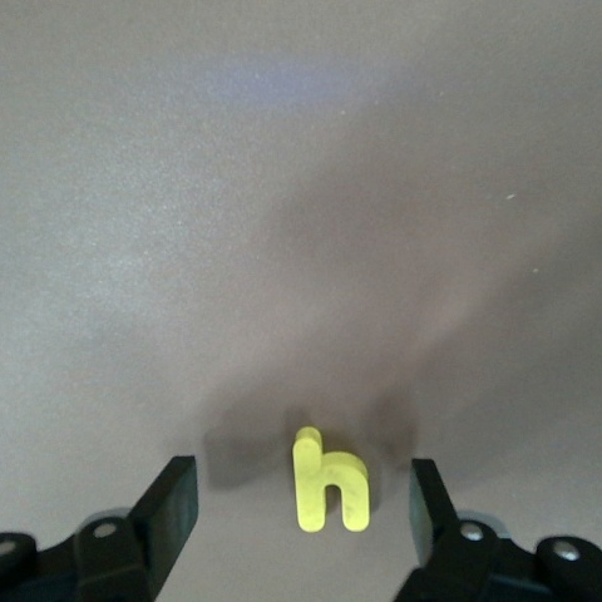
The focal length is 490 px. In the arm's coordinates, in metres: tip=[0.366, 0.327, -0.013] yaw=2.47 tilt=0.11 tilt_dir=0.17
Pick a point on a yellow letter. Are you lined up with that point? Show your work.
Yellow letter: pixel (317, 469)
Spot straight below the gripper: (307, 479)
Error right in the picture ≈ 0.005 m
Error up in the picture ≈ 0.011 m
Picture right, in the arm's axes = (cos(yaw), sin(yaw)) = (cos(2.47), sin(2.47)) = (-0.783, 0.622)
Picture up, in the arm's axes = (-sin(yaw), cos(yaw)) = (-0.622, -0.783)
Move = error right * picture right + error up * picture up = 0.005 * (-0.783, 0.622) + 0.011 * (-0.622, -0.783) = (-0.011, -0.006) m
New position = tip + move = (0.366, 0.327) + (-0.011, -0.006) = (0.355, 0.321) m
Distance to move = sqrt((-0.011)^2 + (-0.006)^2) = 0.013 m
Lined up (within 0.02 m)? 0.013 < 0.02, so yes
